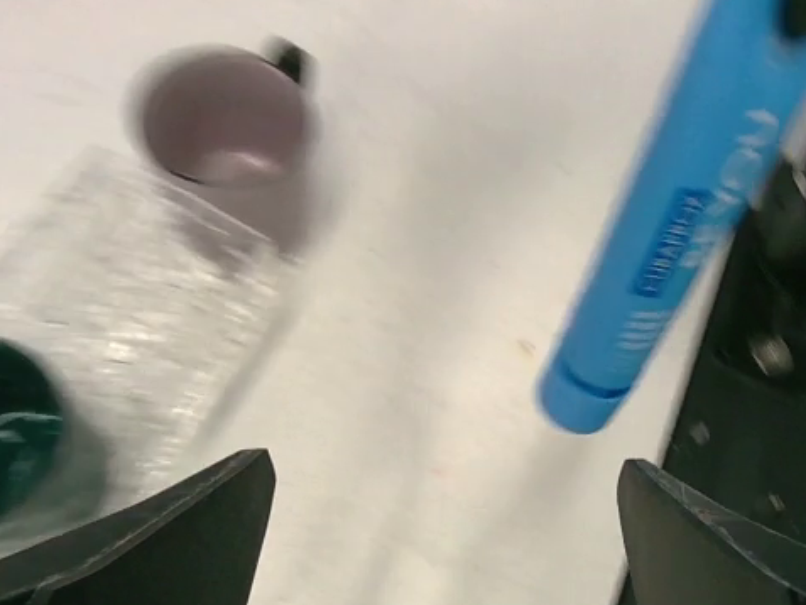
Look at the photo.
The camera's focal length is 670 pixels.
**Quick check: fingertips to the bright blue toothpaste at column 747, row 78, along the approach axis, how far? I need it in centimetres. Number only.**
5.6

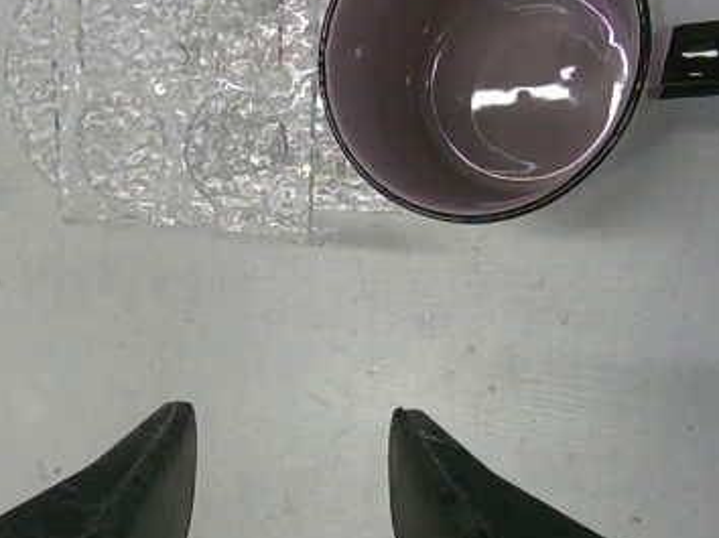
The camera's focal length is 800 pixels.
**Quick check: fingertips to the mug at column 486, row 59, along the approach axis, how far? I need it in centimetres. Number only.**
17.4

